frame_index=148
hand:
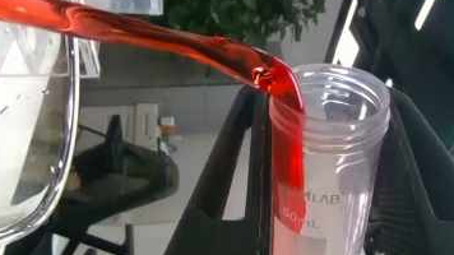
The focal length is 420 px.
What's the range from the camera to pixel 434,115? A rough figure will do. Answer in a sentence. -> In this image, the depth of pixel 434,115 is roughly 3.9 m.
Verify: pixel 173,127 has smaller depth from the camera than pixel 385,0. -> Yes
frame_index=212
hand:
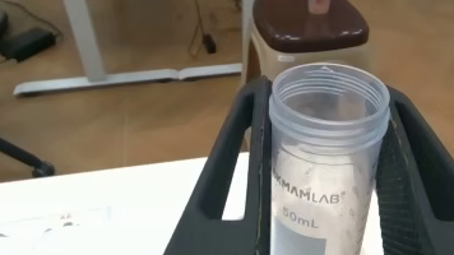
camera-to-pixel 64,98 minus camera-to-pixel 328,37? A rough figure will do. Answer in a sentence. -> The camera's distance to pixel 64,98 is greater than its distance to pixel 328,37 by 0.6 m.
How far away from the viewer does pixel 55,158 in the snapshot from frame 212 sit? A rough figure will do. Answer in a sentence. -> The camera depth at pixel 55,158 in the snapshot from frame 212 is 1.4 m.
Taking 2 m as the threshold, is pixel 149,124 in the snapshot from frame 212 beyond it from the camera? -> No
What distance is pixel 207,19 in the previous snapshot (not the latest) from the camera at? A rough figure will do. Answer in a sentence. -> Along the camera's viewing axis, pixel 207,19 in the previous snapshot (not the latest) is 2.9 m out.
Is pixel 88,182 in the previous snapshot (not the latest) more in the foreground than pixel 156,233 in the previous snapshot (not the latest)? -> No
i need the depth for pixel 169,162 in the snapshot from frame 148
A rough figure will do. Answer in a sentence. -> Pixel 169,162 in the snapshot from frame 148 is at a depth of 2.9 m.
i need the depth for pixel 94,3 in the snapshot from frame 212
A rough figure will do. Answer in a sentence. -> Pixel 94,3 in the snapshot from frame 212 lies at roughly 2.2 m from the camera.
